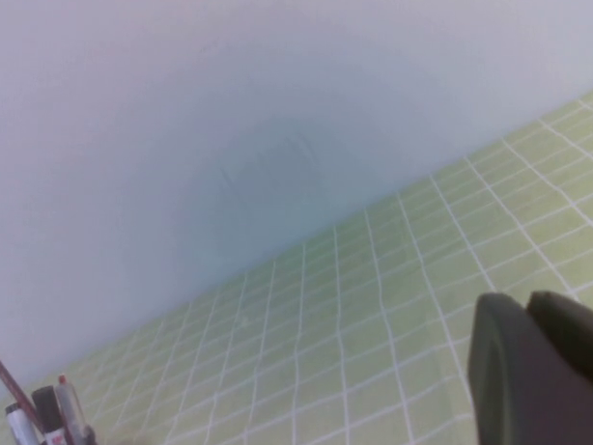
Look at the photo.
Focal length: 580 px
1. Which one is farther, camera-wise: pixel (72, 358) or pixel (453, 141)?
pixel (72, 358)
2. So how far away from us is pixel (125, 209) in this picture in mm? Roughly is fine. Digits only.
807
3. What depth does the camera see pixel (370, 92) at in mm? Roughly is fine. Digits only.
729
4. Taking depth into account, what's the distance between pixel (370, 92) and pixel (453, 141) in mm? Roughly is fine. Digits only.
125
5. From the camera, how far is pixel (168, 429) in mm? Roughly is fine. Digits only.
586
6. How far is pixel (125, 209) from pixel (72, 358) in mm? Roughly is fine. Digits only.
273
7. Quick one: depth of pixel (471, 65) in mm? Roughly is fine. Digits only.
713
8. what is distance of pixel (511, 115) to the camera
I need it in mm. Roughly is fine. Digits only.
736
